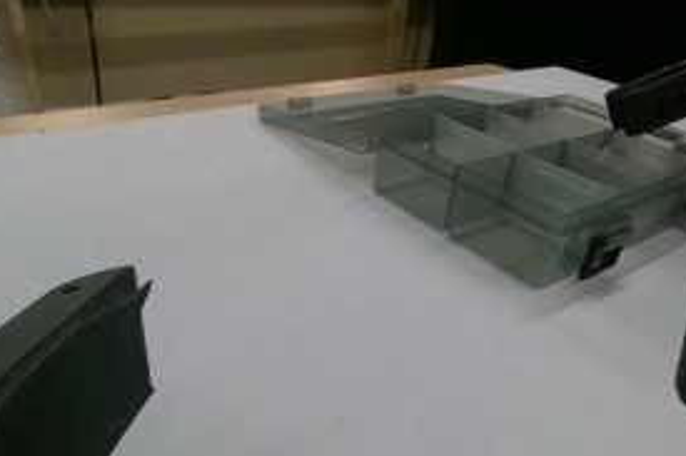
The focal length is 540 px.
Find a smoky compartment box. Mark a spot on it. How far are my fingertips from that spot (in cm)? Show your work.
Where the fingertips would meet: pixel (402, 286), depth ~ 11.2 cm
Smoky compartment box: pixel (510, 168), depth ~ 29.8 cm
Forward = object depth - fingertip depth = 29.8 - 11.2 = 18.6 cm
Right of the fingertips ~ 7.6 cm
Down from the fingertips ~ -6.2 cm
Straight-line distance = sqrt(forward**2 + right**2 + down**2) = sqrt(18.6**2 + 7.6**2 + (-6.2)**2) = 21.0 cm
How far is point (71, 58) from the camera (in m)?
1.375
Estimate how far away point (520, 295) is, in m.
0.257
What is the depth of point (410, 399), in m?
0.196
